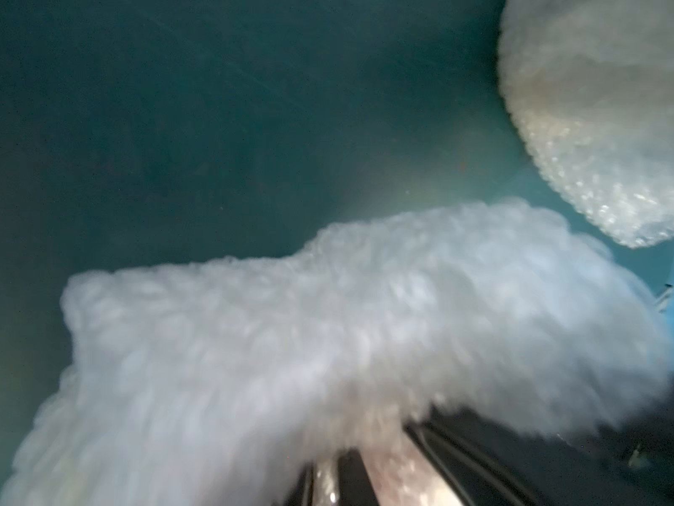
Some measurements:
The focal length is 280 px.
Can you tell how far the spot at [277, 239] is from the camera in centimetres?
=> 12.1 cm.
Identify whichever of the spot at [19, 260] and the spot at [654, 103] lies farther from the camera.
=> The spot at [654, 103].
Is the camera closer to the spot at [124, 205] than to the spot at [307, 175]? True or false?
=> True.
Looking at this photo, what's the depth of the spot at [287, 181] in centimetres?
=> 11.6 cm.
